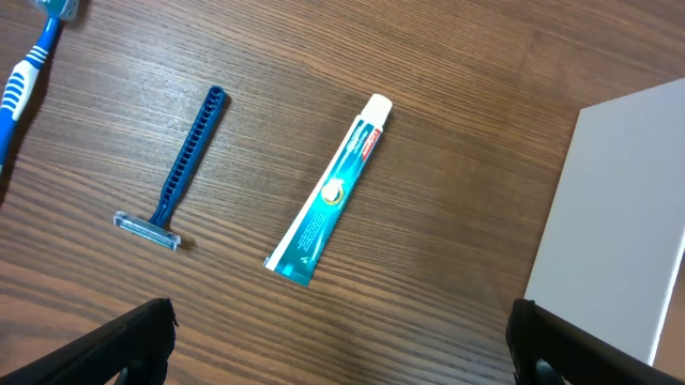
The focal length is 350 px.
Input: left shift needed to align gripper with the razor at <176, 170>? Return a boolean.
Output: true
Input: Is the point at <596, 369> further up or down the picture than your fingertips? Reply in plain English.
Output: In the picture, the point at <596, 369> appears further down.
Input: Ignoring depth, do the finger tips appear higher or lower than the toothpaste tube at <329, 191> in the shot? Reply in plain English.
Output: In the shot, the finger tips appear lower than the toothpaste tube at <329, 191>.
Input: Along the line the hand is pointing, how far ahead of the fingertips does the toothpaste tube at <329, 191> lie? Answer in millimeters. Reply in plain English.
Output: The axial distance from the jaws to the toothpaste tube at <329, 191> is 143 mm.
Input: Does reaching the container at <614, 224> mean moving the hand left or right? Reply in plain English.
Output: To line up with the container at <614, 224>, the gripper must shift right.
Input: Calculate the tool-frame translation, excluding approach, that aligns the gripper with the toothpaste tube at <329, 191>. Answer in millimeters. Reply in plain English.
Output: To line the gripper up with the toothpaste tube at <329, 191> in its own frame, it should move 9 mm to the left and 32 mm down.
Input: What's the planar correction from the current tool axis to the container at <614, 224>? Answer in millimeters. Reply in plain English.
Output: Aligning the claw with the container at <614, 224> in the end effector's frame takes 169 mm to the right and 39 mm down.
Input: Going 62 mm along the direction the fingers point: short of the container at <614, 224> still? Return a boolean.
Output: true
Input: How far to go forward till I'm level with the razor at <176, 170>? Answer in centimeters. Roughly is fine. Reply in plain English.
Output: Along the gripper's pointing direction, the razor at <176, 170> lies ahead of the fingertips by 15 cm.
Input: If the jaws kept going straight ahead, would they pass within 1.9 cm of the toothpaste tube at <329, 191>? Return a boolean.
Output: false
